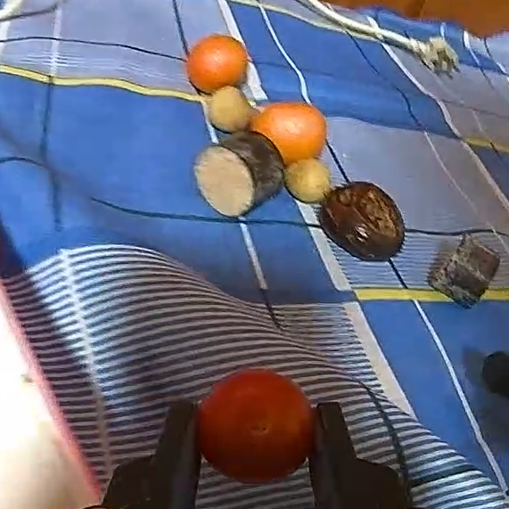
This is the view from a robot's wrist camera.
**If a vertical crop line were drawn between the dark brown fruit at <362, 217> and the red tomato at <253, 422>, which side, right or left, should you keep to retain the red tomato at <253, 422>?**
left

**Which vertical edge of the picture, left or right, is nearest to the dark brown fruit at <362, 217>?**
right

**To make 'the red tomato at <253, 422> is ___ the camera than the dark brown fruit at <362, 217>' false, which would you put in the blank, farther from or closer to?**
farther from

